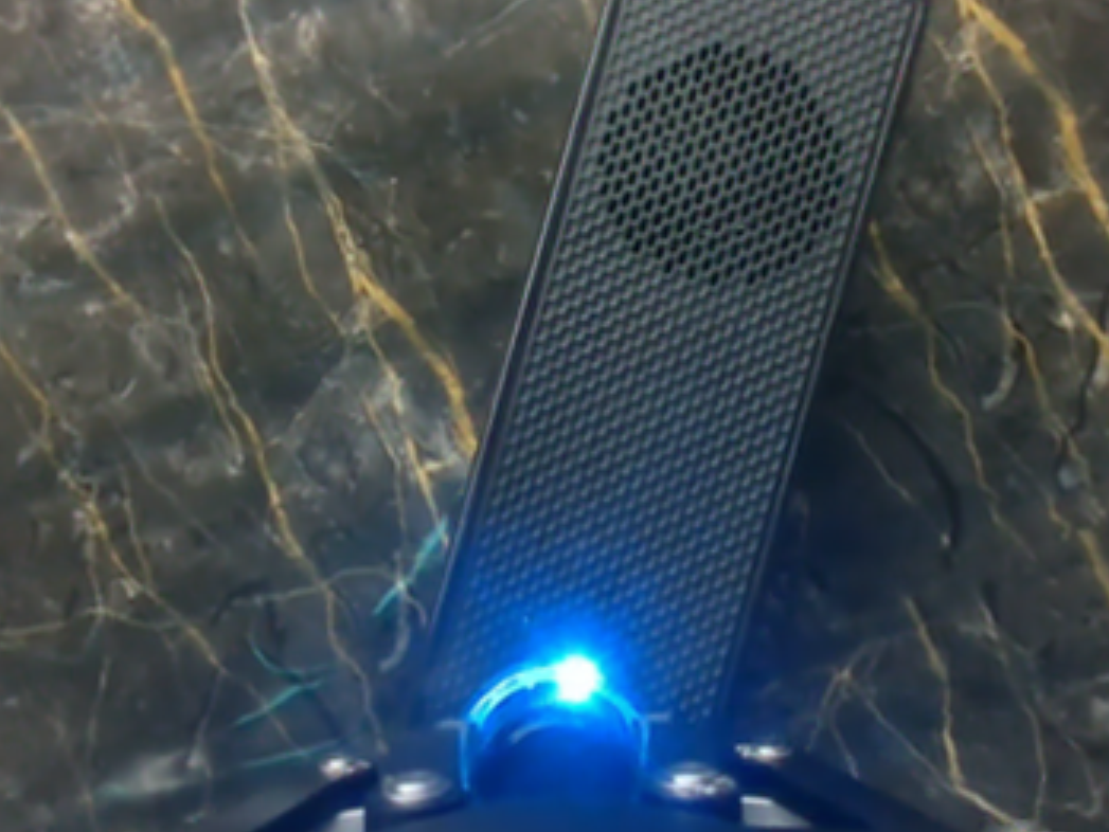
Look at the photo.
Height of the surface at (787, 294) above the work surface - 5.6 centimetres
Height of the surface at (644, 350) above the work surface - 5.7 centimetres
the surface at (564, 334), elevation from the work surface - 5.8 centimetres
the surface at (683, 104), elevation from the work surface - 5.8 centimetres
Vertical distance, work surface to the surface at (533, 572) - 5.7 centimetres
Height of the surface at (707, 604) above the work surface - 5.5 centimetres
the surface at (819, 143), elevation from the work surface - 5.6 centimetres
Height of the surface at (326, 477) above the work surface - 0.0 centimetres
